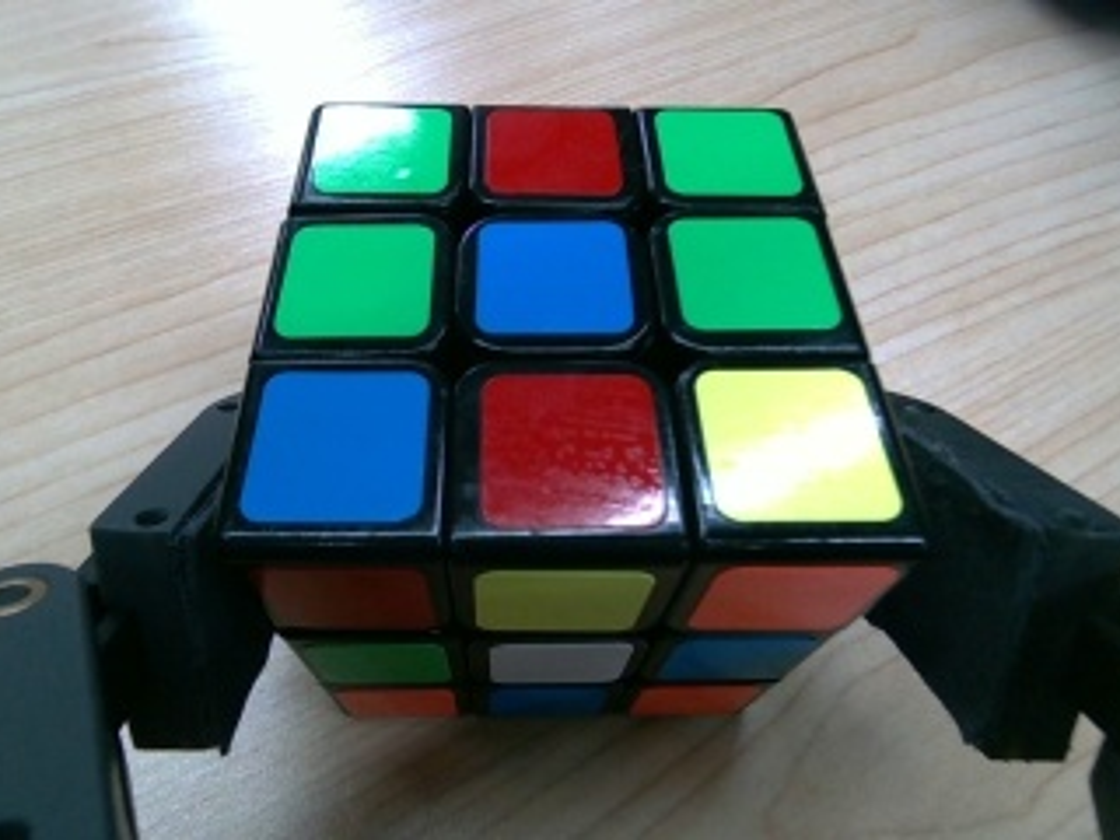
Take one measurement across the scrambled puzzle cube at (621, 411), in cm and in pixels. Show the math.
True size ≈ 5.2 cm
Edge pixels: (243, 411), (883, 411)
Size in the image = 883 − 243 = 640 px
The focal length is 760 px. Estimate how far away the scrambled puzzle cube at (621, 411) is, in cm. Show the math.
Depth = focal length × true size / size in the image = 760 × 5.2 / 640 = 6.2 cm
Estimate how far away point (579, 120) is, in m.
0.079
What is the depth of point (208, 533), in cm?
6.7
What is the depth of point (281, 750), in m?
0.103
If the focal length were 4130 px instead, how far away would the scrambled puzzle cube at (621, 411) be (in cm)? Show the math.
Depth = focal length × true size / size in the image = 4130 × 5.2 / 640 = 33.6 cm
